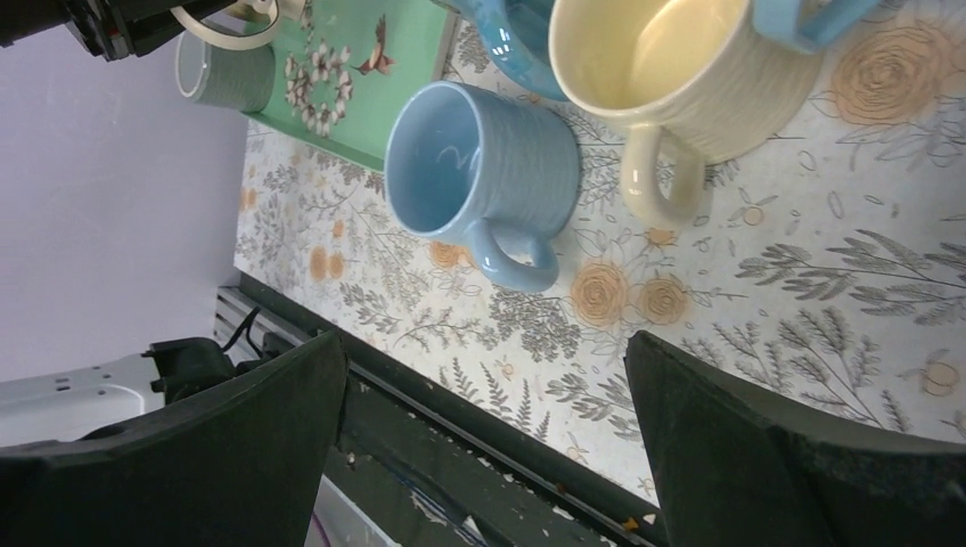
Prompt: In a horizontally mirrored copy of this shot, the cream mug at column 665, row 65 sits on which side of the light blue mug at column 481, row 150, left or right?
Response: left

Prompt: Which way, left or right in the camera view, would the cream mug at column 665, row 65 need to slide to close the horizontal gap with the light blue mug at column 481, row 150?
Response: left

